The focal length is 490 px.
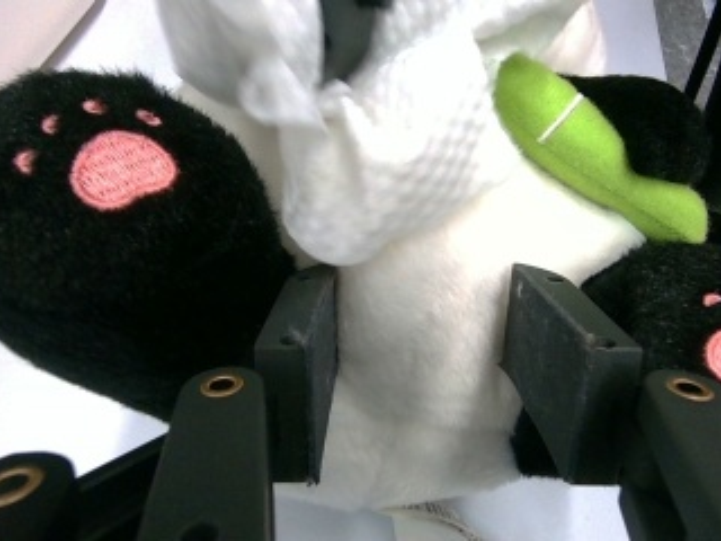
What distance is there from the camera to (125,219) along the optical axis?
0.253 feet

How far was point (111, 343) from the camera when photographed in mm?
81

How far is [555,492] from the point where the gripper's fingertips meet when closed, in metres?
0.103

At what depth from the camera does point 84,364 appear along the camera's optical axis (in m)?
0.083

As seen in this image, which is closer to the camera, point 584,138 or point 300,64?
point 300,64

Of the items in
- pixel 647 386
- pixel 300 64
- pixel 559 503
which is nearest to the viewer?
pixel 647 386

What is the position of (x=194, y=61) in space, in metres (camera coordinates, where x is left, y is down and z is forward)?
(0.031, -0.039, 0.093)

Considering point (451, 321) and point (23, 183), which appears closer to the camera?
point (23, 183)

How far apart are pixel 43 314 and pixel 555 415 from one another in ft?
0.259

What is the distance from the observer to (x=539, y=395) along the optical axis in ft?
0.259

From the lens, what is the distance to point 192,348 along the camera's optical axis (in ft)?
0.273

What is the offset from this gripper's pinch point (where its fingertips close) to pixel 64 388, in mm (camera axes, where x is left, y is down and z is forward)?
(132, 40, 86)

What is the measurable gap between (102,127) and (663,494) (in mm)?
95

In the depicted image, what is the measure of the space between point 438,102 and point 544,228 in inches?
1.35

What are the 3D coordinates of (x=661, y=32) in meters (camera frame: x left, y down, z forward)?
(-0.699, -0.552, 1.097)

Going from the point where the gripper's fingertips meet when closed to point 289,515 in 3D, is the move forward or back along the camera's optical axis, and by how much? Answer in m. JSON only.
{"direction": "forward", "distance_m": 0.059}

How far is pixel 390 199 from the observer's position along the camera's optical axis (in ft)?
0.299

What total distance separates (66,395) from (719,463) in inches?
8.52

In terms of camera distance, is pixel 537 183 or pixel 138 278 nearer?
pixel 138 278

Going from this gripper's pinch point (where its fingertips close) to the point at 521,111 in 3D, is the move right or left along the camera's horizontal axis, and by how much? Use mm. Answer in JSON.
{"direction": "right", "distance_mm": 21}

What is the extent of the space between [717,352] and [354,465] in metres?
0.071

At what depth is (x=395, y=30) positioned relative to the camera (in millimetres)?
96

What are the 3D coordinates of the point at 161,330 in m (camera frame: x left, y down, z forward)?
(0.034, 0.010, 0.085)

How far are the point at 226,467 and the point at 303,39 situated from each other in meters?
0.066

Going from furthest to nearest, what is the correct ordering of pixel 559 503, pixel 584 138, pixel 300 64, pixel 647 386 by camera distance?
pixel 559 503, pixel 584 138, pixel 300 64, pixel 647 386

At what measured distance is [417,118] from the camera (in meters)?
0.088

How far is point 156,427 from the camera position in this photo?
0.189 meters
